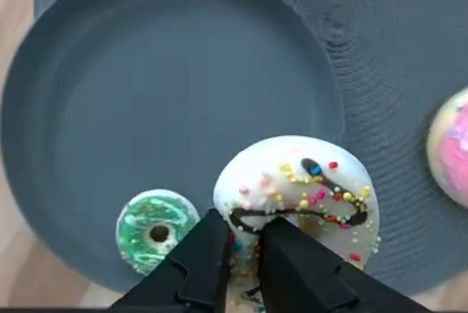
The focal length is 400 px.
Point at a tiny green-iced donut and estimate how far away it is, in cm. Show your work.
Pixel: (158, 217)
Opposite edges: (121, 255), (179, 195)
Span in pixels = sqrt((179 - 121)^2 + (255 - 195)^2) = 83 px
Physical span ≈ 4.7 cm
Depth = focal length * physical span / span in pixels = 400 * 4.7 / 83 = 22.7 cm
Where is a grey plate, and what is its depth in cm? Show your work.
Pixel: (173, 70)
Opposite edges: (16, 197), (288, 7)
Span in pixels = sqrt((288 - 16)^2 + (197 - 7)^2) = 332 px
Physical span ≈ 19.4 cm
Depth = focal length * physical span / span in pixels = 400 * 19.4 / 332 = 23.4 cm
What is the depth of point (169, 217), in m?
0.225
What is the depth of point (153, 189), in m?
0.239
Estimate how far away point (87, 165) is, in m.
0.234
